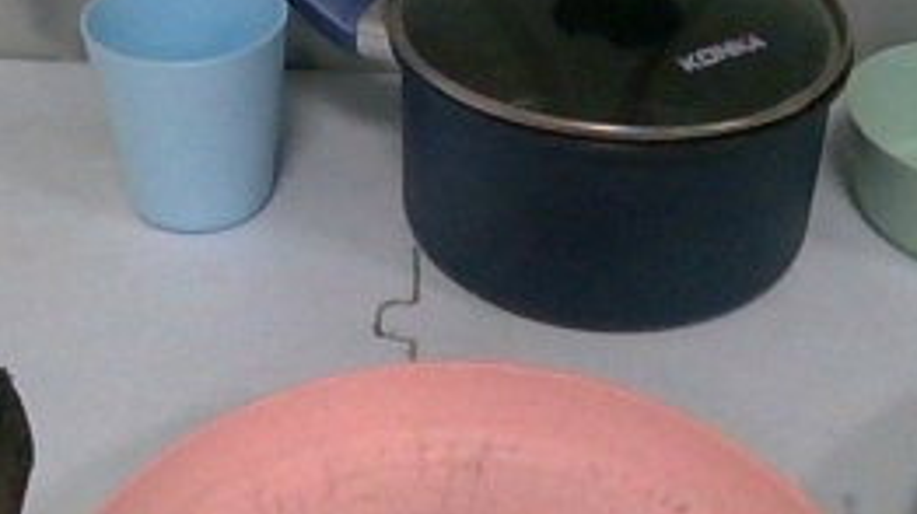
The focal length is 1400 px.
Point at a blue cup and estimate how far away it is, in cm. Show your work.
Pixel: (218, 124)
Opposite edges: (106, 99), (281, 99)
Span in the image = 281 - 106 = 175 px
Physical span ≈ 6.6 cm
Depth = focal length · physical span / span in the image = 1400 · 6.6 / 175 = 52.8 cm
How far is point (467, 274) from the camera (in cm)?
51.9
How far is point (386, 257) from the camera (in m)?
0.543
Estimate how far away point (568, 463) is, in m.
0.431
